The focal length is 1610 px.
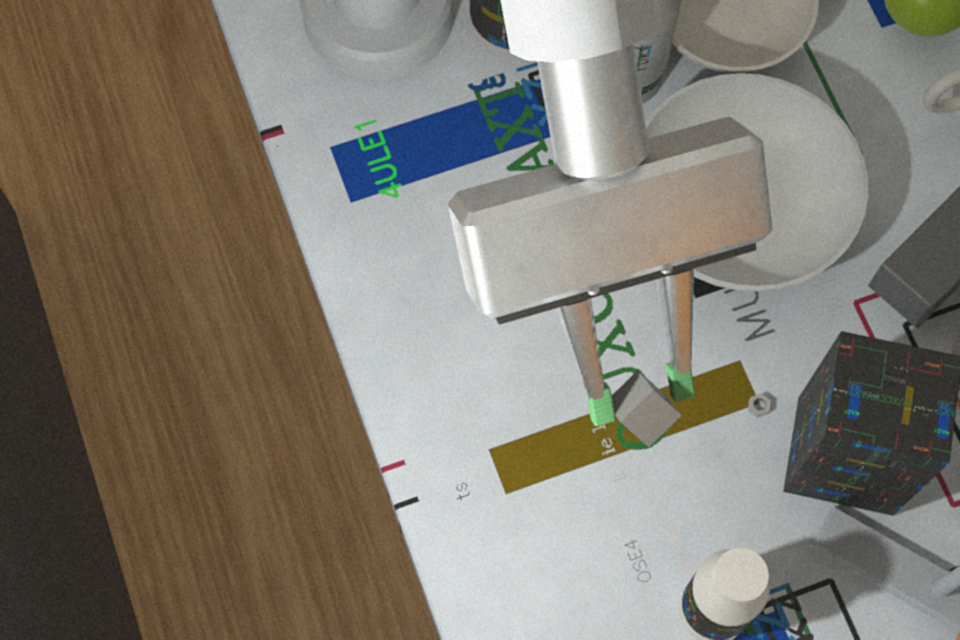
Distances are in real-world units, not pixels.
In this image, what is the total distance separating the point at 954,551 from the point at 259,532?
83.7 centimetres

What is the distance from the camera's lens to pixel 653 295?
1.073 metres

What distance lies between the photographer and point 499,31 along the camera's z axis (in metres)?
1.112

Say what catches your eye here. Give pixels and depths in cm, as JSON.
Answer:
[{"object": "bottle", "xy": [724, 594], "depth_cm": 89.7}, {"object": "box", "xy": [873, 424], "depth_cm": 91.0}]

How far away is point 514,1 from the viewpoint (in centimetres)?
63.9

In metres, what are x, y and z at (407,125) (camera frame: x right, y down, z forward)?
(-0.050, -0.134, 1.115)

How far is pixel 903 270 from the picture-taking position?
3.407 ft

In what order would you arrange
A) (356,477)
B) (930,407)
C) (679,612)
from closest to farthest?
(930,407), (679,612), (356,477)

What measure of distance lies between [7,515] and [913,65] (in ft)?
2.344

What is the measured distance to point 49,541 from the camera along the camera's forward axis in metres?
1.278

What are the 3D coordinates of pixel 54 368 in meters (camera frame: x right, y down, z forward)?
(-0.437, 0.050, 1.659)

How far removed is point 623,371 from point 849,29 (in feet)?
1.007

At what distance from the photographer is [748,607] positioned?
91.3 centimetres

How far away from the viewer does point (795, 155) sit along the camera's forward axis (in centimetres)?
110.1

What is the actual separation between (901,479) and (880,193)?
0.237 metres

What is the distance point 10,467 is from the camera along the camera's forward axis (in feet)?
4.001

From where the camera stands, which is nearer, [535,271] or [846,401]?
[535,271]

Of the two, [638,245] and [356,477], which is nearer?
[638,245]
